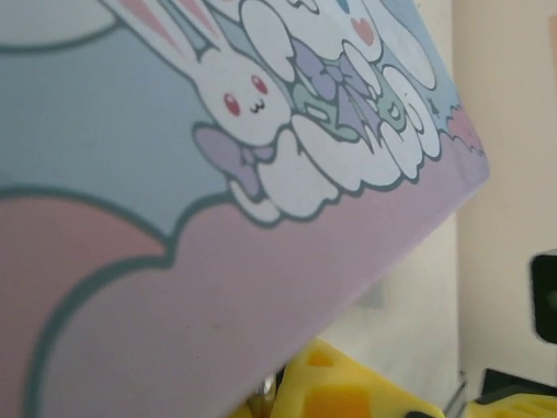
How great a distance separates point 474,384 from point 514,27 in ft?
1.66

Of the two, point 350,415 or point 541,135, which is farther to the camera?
point 541,135

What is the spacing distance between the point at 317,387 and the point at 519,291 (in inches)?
24.65

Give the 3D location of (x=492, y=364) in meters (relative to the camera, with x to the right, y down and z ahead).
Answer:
(0.303, 0.221, 0.624)

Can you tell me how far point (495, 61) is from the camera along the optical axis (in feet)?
2.02

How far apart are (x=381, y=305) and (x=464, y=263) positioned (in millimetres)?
326

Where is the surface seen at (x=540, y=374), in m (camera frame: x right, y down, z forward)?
(0.351, 0.223, 0.595)

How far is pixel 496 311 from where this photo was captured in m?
0.62

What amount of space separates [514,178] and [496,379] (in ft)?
1.56

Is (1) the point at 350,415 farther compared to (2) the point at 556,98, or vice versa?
(2) the point at 556,98

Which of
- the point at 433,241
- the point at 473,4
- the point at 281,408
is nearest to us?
the point at 281,408

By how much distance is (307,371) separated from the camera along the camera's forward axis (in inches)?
3.02

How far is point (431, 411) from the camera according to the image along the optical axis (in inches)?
2.56

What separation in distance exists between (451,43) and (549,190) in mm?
236

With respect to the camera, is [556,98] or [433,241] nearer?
[433,241]

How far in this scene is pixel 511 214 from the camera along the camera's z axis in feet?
1.99

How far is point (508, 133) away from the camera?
0.61 meters

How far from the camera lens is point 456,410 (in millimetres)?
579

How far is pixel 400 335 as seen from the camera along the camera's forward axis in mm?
407

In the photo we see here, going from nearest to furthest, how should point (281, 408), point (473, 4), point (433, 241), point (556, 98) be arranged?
point (281, 408) < point (433, 241) < point (556, 98) < point (473, 4)

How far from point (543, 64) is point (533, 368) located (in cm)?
40.8

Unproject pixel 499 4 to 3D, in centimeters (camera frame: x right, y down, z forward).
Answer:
(30.8, -28.5, 61.1)

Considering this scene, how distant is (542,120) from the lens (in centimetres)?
58.6
